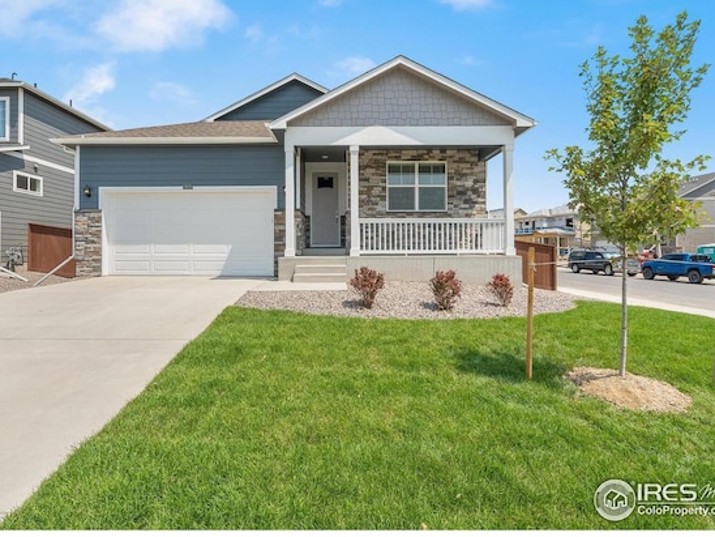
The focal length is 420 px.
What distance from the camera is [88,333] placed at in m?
5.69

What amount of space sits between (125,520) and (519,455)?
2.37 metres

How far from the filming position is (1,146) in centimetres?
1368

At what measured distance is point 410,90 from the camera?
35.5 feet

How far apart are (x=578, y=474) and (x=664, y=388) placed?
7.01 ft

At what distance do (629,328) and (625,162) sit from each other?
3.51 m

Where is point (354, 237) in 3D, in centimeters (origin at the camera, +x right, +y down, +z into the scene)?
(-10, -81, 1069)

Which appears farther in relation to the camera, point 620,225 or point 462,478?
point 620,225

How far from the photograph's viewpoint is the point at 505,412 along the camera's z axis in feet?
11.3

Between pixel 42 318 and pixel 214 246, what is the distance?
5.52 meters

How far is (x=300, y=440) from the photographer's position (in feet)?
9.53

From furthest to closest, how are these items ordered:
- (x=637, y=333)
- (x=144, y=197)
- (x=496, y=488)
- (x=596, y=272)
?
(x=596, y=272) → (x=144, y=197) → (x=637, y=333) → (x=496, y=488)

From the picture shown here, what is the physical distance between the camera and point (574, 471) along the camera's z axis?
267 cm

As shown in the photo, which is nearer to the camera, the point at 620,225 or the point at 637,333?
the point at 620,225

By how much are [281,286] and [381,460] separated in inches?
277

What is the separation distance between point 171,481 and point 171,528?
371mm

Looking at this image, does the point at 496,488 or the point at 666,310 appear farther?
the point at 666,310

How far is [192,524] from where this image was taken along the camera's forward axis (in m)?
2.10

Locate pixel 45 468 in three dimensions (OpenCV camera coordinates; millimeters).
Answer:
(-2002, 1278, 2575)

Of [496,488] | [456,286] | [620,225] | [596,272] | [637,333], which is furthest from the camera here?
[596,272]

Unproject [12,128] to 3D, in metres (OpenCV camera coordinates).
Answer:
(-12.34, -5.00, 14.26)

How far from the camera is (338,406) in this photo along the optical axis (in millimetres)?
3481

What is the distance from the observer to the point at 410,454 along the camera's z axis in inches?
109
